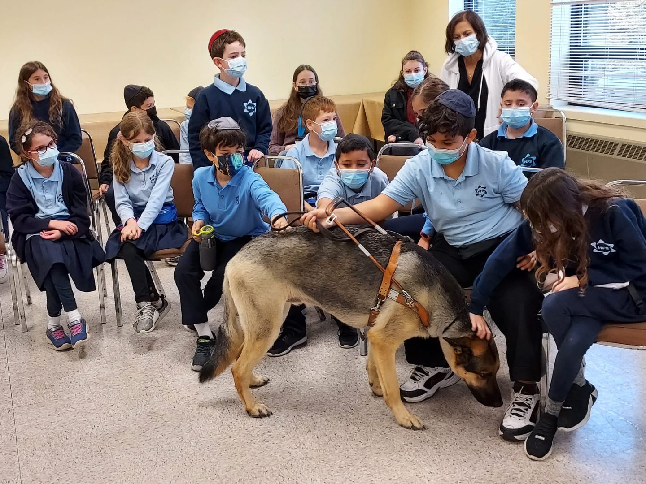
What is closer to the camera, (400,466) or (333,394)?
(400,466)

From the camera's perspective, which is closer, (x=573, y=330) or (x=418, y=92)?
(x=573, y=330)

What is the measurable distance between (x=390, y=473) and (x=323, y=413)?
0.53m

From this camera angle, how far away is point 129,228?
3.68 metres

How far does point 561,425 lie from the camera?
2.55m

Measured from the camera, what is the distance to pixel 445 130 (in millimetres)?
2703

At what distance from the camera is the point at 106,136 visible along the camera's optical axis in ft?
21.9

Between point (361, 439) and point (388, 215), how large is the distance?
1.08 metres

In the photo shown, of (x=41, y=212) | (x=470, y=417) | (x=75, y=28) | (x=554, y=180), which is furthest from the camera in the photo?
(x=75, y=28)

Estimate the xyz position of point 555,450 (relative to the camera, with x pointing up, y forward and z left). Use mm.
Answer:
(-849, 2521, -947)

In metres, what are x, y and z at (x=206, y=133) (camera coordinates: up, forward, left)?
(0.59, 3.36, 0.63)

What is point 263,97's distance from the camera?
435cm

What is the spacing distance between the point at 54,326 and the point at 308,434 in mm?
1845

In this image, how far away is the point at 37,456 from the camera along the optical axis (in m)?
2.65

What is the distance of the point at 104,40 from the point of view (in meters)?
7.32

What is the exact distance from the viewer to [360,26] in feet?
27.2

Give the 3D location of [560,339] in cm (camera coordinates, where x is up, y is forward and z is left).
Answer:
(-39, 246, -94)

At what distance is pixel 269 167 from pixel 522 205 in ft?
5.77

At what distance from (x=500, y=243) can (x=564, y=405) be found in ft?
2.42

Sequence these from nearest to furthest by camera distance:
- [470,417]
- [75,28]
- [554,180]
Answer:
[554,180], [470,417], [75,28]

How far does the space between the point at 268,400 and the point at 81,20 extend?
5.91m

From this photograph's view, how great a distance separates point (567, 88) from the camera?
575 centimetres

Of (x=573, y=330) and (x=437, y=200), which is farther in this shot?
(x=437, y=200)
